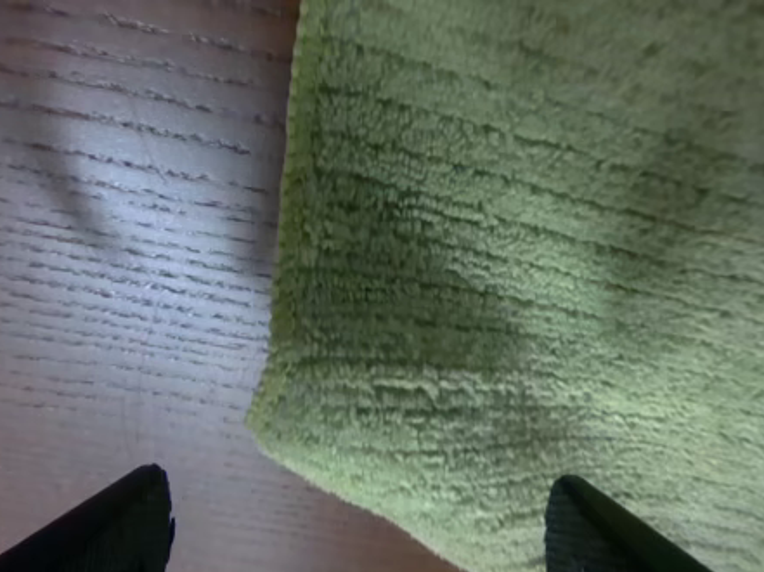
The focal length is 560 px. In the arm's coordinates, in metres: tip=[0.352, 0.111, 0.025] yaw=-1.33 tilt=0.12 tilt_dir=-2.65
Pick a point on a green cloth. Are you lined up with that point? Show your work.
Green cloth: pixel (595, 285)
Where the gripper would land: (352, 379)
Offset right in the picture ≈ 0.048 m
Offset up in the picture ≈ 0.025 m
Picture right, in the arm's axes = (cos(yaw), sin(yaw)) = (cos(-1.33), sin(-1.33)) = (0.238, -0.971)
Picture up, in the arm's axes = (-sin(yaw), cos(yaw)) = (0.971, 0.238)
Move = offset right × picture right + offset up × picture up = 0.048 × (0.238, -0.971) + 0.025 × (0.971, 0.238) = (0.036, -0.041) m
Goal = tip + move = (0.352, 0.111) + (0.036, -0.041) = (0.388, 0.070) m
Length of the move = √(0.036² + (-0.041)²) = 0.055 m
Lined up (within 0.02 m)? 0.055 ≥ 0.02, so no
